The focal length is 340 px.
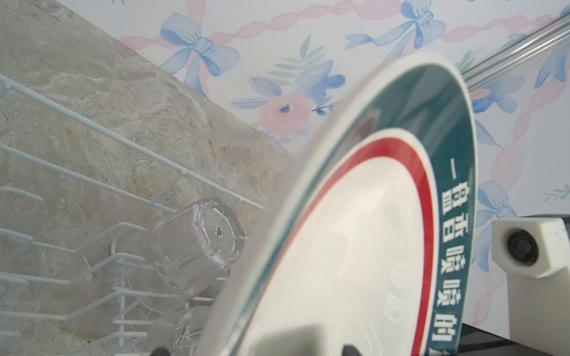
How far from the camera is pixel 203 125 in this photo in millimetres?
577

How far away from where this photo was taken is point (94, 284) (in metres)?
0.298

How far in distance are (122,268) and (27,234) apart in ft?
0.303

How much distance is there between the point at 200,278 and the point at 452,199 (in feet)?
0.684

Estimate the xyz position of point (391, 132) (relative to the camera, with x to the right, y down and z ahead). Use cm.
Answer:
(3.3, -1.4, 11.1)

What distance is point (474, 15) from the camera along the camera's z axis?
2.200 feet

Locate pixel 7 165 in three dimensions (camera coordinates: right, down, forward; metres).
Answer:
(-0.243, -0.010, 0.271)

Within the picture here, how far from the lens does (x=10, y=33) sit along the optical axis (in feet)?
1.063

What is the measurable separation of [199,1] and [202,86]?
160mm

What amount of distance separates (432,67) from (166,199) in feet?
1.254

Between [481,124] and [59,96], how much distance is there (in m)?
0.823

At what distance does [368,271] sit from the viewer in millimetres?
142

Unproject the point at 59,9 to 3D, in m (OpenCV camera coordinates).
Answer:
(-0.286, -0.199, 0.396)

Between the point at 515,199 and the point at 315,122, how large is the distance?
1.448ft

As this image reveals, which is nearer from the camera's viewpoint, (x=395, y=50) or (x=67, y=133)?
(x=67, y=133)

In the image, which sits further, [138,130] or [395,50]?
[395,50]

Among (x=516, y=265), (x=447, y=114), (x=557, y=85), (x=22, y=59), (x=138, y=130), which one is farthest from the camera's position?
(x=557, y=85)

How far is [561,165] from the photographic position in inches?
27.91

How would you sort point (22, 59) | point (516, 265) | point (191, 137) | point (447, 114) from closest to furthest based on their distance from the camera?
point (447, 114)
point (516, 265)
point (22, 59)
point (191, 137)

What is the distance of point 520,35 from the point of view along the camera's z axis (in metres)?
0.760

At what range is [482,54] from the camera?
0.780 metres

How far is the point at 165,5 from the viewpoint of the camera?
45.9 cm

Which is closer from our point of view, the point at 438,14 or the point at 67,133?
the point at 67,133
